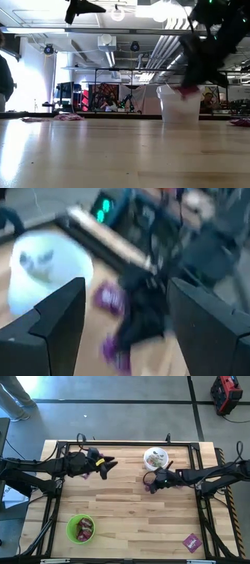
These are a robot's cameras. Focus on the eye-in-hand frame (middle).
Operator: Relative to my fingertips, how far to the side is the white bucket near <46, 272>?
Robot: Left 14.1 cm
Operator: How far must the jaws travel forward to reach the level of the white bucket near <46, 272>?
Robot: Around 36.8 cm
